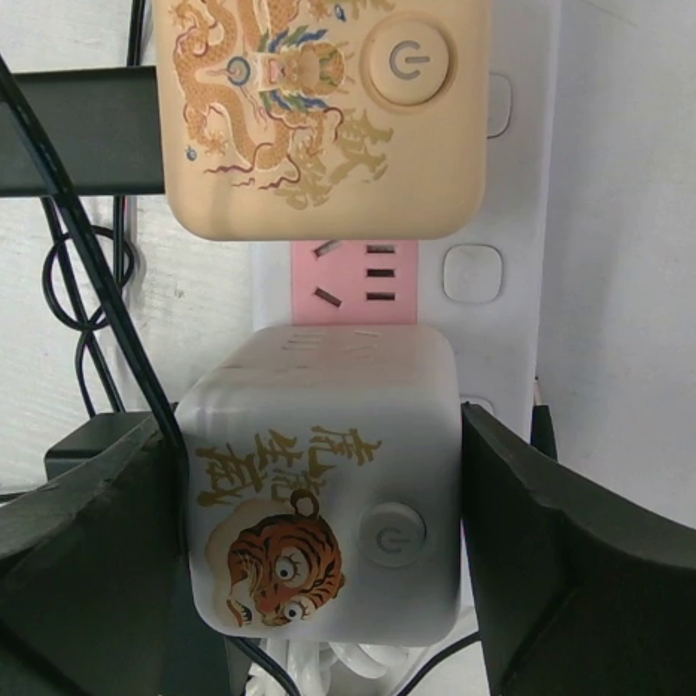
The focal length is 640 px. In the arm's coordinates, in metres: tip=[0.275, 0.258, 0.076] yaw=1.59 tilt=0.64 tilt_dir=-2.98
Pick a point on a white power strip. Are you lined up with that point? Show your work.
White power strip: pixel (489, 327)
Spot straight below the gripper: (320, 410)
Error right in the picture ≈ 0.040 m
Error up in the picture ≈ 0.017 m
Picture right, in the arm's axes = (cos(yaw), sin(yaw)) = (cos(1.59), sin(1.59)) = (-0.019, 1.000)
Picture up, in the arm's axes = (-sin(yaw), cos(yaw)) = (-1.000, -0.019)
Move = error right × picture right + error up × picture up = 0.040 × (-0.019, 1.000) + 0.017 × (-1.000, -0.019) = (-0.018, 0.040) m
New position = tip + move = (0.275, 0.258) + (-0.018, 0.040) = (0.257, 0.298) m
Distance to move = √((-0.018)² + 0.040²) = 0.044 m
Lined up (within 0.02 m)? 0.044 ≥ 0.02, so no
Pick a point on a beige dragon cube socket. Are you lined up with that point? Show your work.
Beige dragon cube socket: pixel (322, 73)
Spot straight below the gripper: (320, 410)
Error right in the picture ≈ 0.004 m
Error up in the picture ≈ 0.069 m
Picture right, in the arm's axes = (cos(yaw), sin(yaw)) = (cos(1.59), sin(1.59)) = (-0.019, 1.000)
Picture up, in the arm's axes = (-sin(yaw), cos(yaw)) = (-1.000, -0.019)
Move = error right × picture right + error up × picture up = 0.004 × (-0.019, 1.000) + 0.069 × (-1.000, -0.019) = (-0.069, 0.003) m
New position = tip + move = (0.275, 0.258) + (-0.069, 0.003) = (0.206, 0.261) m
Distance to move = √((-0.069)² + 0.003²) = 0.069 m
Lined up (within 0.02 m)? 0.069 ≥ 0.02, so no
